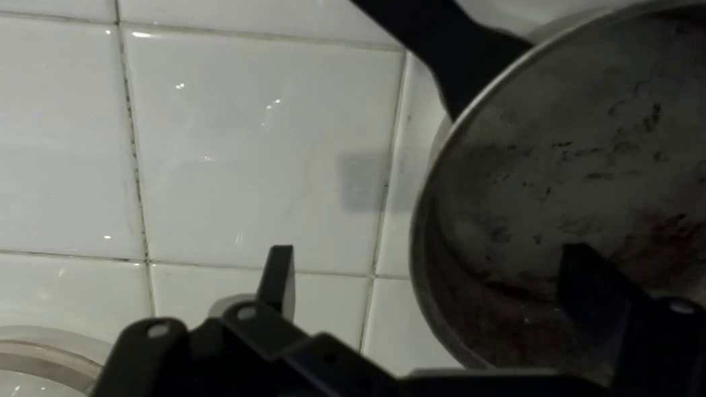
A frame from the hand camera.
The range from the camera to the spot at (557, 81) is 19.6 centimeters.
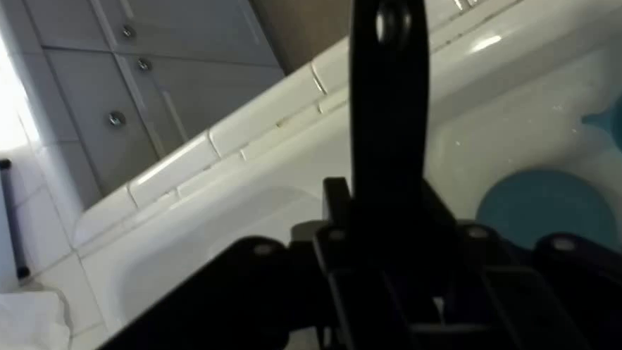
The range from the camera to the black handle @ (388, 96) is 12.8 centimeters.
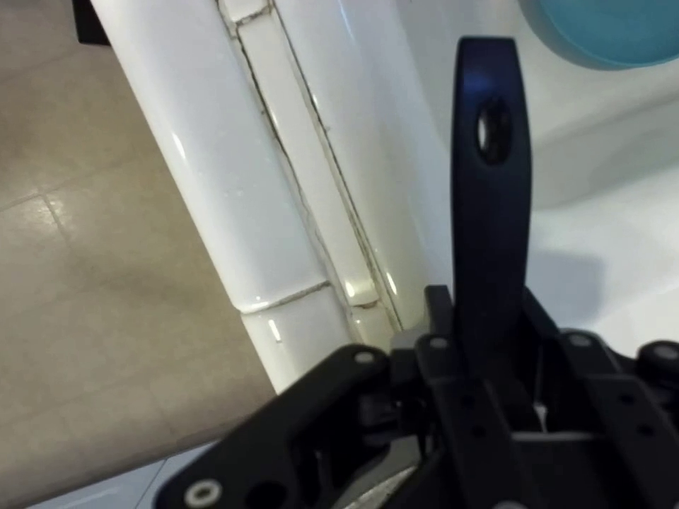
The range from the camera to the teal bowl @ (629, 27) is 32.4 centimeters.
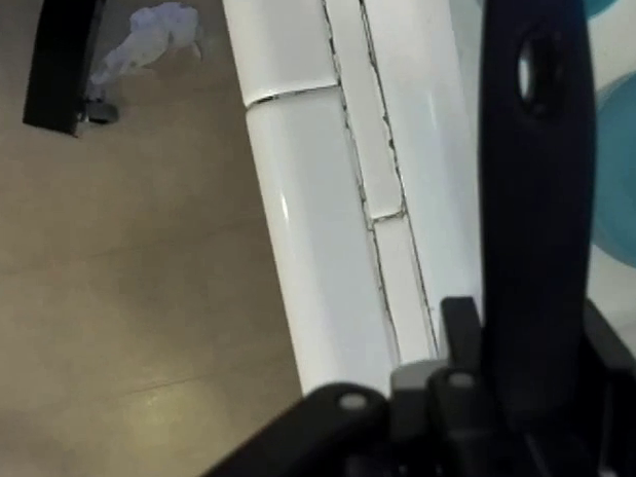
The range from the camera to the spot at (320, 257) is 32.5 centimeters.
